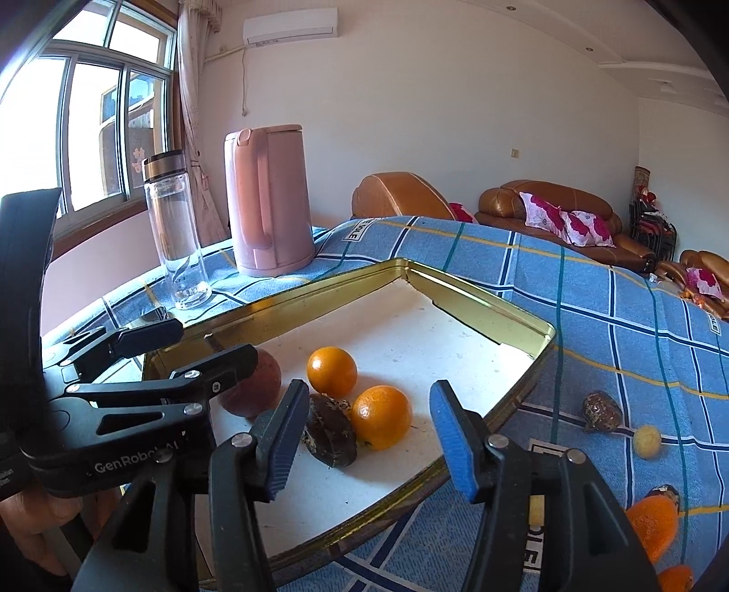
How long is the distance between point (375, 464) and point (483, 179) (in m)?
2.782

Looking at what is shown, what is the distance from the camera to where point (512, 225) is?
194.2 cm

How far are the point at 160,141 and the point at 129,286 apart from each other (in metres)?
1.959

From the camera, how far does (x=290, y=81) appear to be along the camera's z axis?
1673 mm

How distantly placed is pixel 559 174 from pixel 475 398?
10.844 feet

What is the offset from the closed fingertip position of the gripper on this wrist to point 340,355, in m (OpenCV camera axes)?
(-0.020, -0.007, 0.063)

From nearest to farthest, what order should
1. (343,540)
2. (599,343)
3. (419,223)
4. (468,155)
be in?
1. (343,540)
2. (599,343)
3. (419,223)
4. (468,155)

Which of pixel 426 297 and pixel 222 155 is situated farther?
pixel 222 155

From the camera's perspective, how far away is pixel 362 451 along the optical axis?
159mm

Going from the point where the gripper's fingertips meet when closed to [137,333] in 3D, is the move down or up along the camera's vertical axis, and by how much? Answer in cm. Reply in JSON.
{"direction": "up", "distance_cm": 2.4}

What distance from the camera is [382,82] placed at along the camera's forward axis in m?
1.771

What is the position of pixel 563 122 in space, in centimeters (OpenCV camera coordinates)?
(215.0, -209.7, 194.9)

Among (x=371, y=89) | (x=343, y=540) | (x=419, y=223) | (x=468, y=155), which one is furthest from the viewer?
(x=468, y=155)

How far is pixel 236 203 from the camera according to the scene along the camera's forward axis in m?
0.349

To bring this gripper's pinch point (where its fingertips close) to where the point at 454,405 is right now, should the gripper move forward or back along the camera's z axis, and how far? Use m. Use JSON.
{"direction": "back", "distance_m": 0.034}

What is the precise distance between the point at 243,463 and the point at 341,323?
0.213 metres

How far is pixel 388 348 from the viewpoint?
0.809 feet

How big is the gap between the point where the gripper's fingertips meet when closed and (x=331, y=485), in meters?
0.066

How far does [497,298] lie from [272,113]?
2478 millimetres

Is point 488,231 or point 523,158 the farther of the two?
point 523,158

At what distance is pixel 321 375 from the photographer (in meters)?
0.185

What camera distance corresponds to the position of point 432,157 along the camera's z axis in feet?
7.136

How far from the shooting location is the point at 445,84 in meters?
1.801

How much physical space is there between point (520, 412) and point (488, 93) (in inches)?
114.37

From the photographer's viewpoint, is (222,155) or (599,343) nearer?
(599,343)

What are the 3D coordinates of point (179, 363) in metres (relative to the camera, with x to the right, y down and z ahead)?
(-0.164, 0.043, 0.201)

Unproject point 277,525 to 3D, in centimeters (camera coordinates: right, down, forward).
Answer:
(-4.9, 11.4, 11.3)
